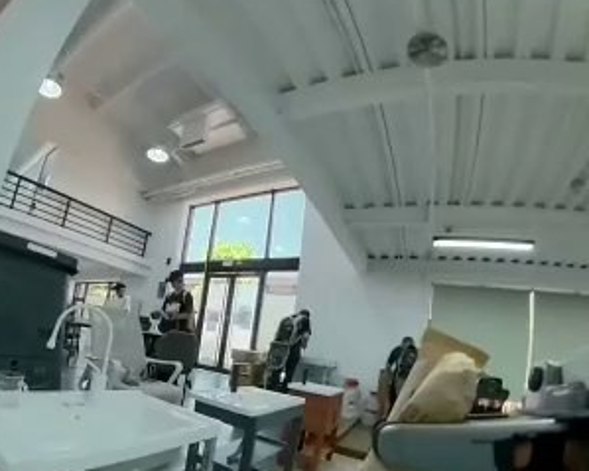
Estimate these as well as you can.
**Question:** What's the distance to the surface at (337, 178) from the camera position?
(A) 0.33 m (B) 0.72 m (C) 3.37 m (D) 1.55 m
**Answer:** (C) 3.37 m

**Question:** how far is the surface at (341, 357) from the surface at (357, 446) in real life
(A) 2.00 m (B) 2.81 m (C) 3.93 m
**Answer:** (A) 2.00 m

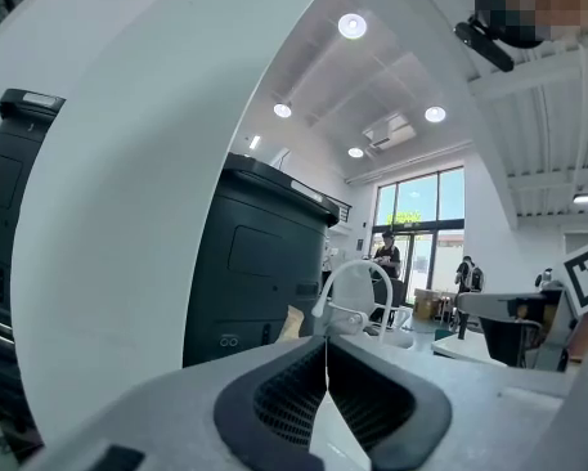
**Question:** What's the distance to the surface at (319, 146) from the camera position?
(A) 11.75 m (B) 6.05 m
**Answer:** (B) 6.05 m

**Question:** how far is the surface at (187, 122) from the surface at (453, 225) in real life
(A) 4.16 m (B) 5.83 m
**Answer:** (B) 5.83 m

